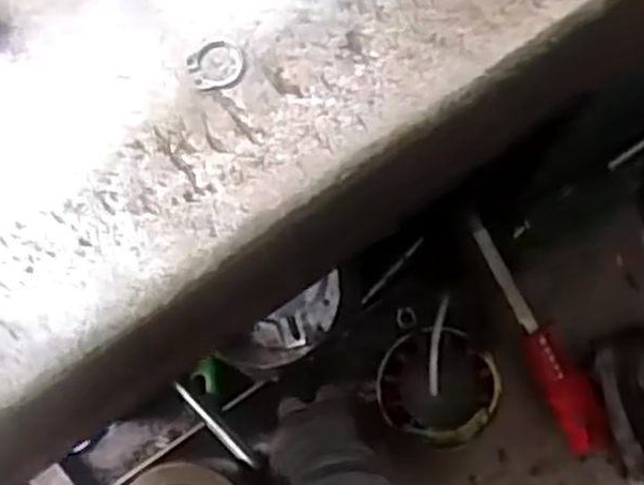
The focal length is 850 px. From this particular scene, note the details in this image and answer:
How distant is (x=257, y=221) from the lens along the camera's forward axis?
0.225 meters

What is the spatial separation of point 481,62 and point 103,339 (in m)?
0.125

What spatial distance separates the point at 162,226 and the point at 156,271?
0.040ft

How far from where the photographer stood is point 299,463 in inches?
21.35

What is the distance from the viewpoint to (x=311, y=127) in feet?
0.748

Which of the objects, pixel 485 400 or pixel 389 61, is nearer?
pixel 389 61

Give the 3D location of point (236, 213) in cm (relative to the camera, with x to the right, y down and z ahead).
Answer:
(-2.3, -0.8, 22.5)

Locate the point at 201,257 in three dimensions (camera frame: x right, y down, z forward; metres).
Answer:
(-0.032, 0.004, 0.224)

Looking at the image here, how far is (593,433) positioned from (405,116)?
18.79 inches

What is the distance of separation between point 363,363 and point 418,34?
0.448 m

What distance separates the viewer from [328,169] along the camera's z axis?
0.226 meters

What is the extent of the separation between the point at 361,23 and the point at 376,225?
9.3 cm

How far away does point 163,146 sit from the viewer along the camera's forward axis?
0.754 feet

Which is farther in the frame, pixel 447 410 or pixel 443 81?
pixel 447 410

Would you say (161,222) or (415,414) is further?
(415,414)

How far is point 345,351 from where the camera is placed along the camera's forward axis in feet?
2.143

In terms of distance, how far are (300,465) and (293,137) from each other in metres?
0.357

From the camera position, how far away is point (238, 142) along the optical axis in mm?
229

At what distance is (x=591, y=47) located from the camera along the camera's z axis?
0.326m

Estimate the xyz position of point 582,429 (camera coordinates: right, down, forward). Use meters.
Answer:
(0.191, 0.138, 0.629)

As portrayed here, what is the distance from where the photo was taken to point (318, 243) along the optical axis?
11.33 inches
